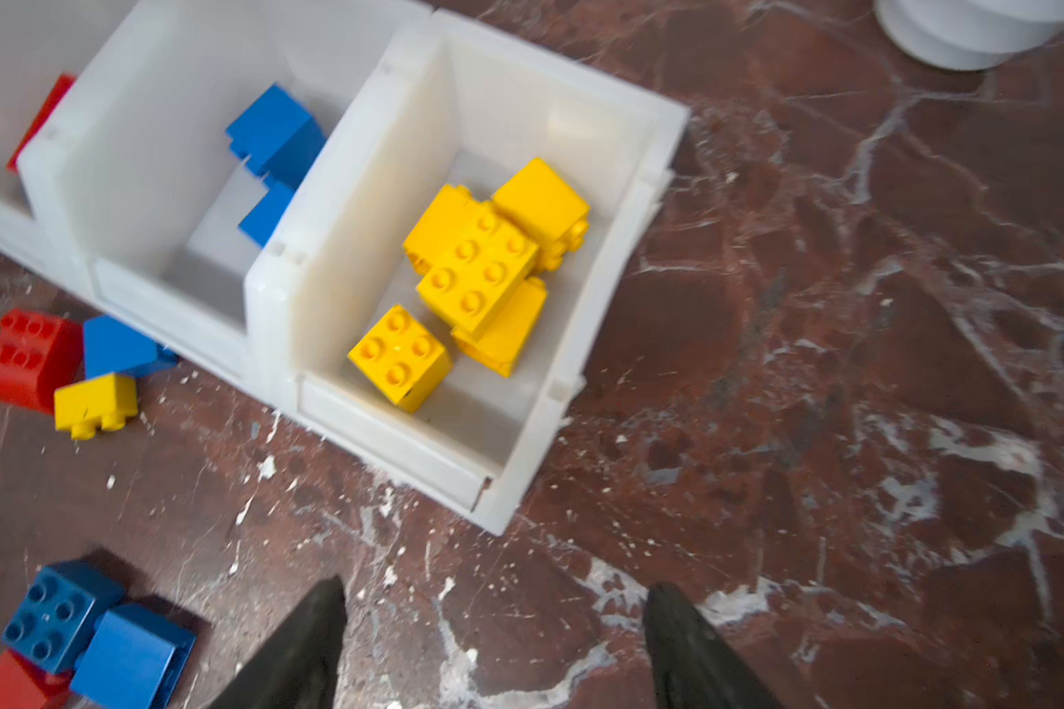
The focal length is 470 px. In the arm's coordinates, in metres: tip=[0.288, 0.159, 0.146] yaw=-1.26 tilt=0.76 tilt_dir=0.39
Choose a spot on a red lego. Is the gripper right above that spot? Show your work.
Red lego: at (36, 353)
Spot straight below the gripper: (499, 538)
Gap right in the image ≈ -0.242 m
Gap up in the image ≈ 0.083 m
Image right, in the arm's axes = (cos(yaw), sin(yaw)) = (cos(-1.26), sin(-1.26)) = (0.306, -0.952)
Image up, in the arm's axes = (-sin(yaw), cos(yaw)) = (0.952, 0.306)
Move = gap right × image right + gap up × image up = -0.242 × (0.306, -0.952) + 0.083 × (0.952, 0.306) = (0.005, 0.256) m
New position = tip + move = (0.288, 0.159) + (0.005, 0.256) = (0.293, 0.415) m
Distance to move = √(0.005² + 0.256²) = 0.256 m
Lined up (within 0.02 m)? 0.256 ≥ 0.02, so no
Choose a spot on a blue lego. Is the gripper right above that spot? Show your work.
Blue lego: at (132, 664)
Spot straight below the gripper: (499, 538)
Gap right in the image ≈ -0.165 m
Gap up in the image ≈ -0.052 m
Image right, in the arm's axes = (cos(yaw), sin(yaw)) = (cos(-1.26), sin(-1.26)) = (0.306, -0.952)
Image up, in the arm's axes = (-sin(yaw), cos(yaw)) = (0.952, 0.306)
Move = gap right × image right + gap up × image up = -0.165 × (0.306, -0.952) + (-0.052) × (0.952, 0.306) = (-0.100, 0.141) m
New position = tip + move = (0.288, 0.159) + (-0.100, 0.141) = (0.188, 0.300) m
Distance to move = √((-0.100)² + 0.141²) = 0.173 m
Lined up (within 0.02 m)? 0.173 ≥ 0.02, so no
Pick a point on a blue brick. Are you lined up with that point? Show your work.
Blue brick: at (68, 598)
Spot straight below the gripper: (499, 538)
Gap right in the image ≈ -0.196 m
Gap up in the image ≈ -0.026 m
Image right, in the arm's axes = (cos(yaw), sin(yaw)) = (cos(-1.26), sin(-1.26)) = (0.306, -0.952)
Image up, in the arm's axes = (-sin(yaw), cos(yaw)) = (0.952, 0.306)
Move = gap right × image right + gap up × image up = -0.196 × (0.306, -0.952) + (-0.026) × (0.952, 0.306) = (-0.085, 0.179) m
New position = tip + move = (0.288, 0.159) + (-0.085, 0.179) = (0.203, 0.338) m
Distance to move = √((-0.085)² + 0.179²) = 0.198 m
Lined up (within 0.02 m)? 0.198 ≥ 0.02, so no
